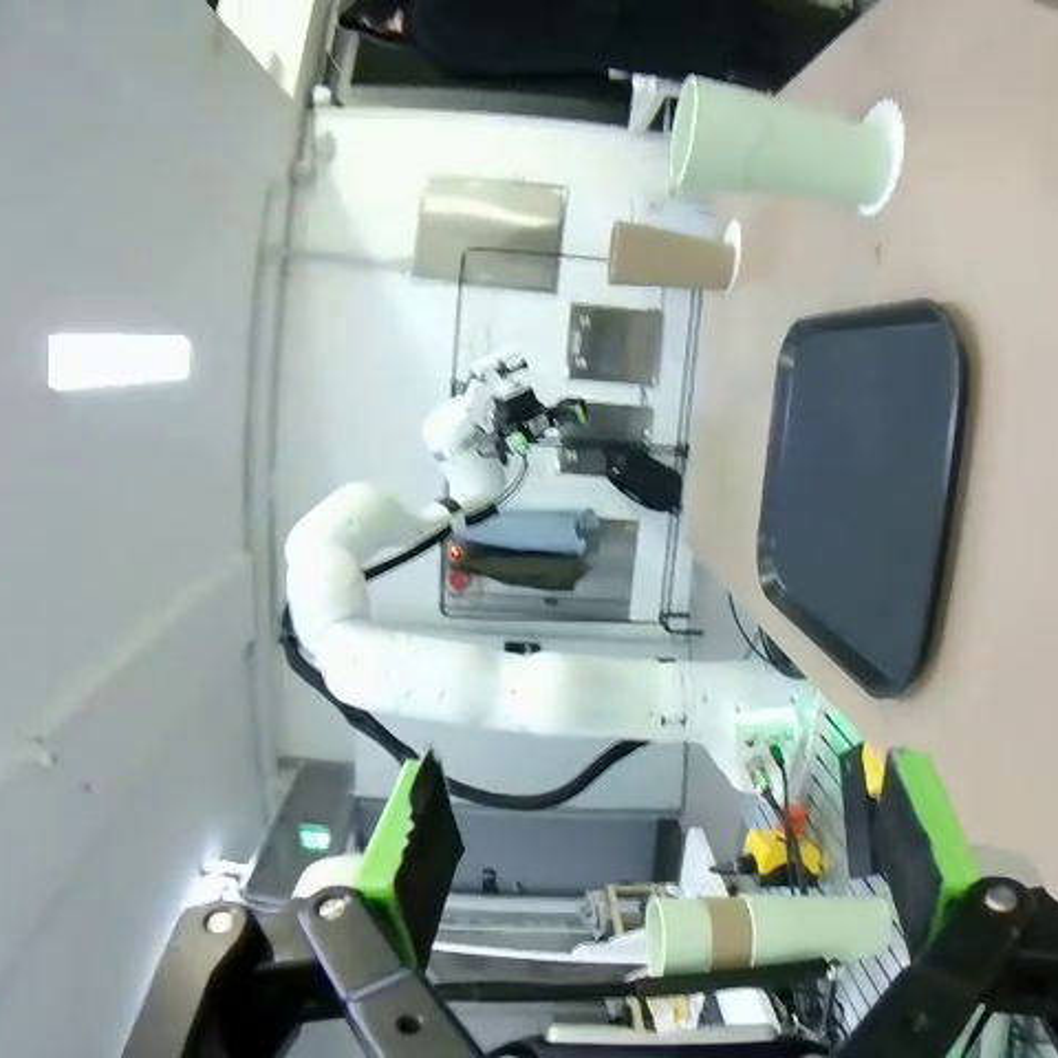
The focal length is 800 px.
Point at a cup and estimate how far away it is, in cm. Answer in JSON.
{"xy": [737, 137], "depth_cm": 51.0}
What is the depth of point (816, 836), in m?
0.966
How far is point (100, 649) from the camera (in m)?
2.424
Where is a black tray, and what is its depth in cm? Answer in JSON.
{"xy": [873, 380], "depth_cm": 57.0}
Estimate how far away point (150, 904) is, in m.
2.729
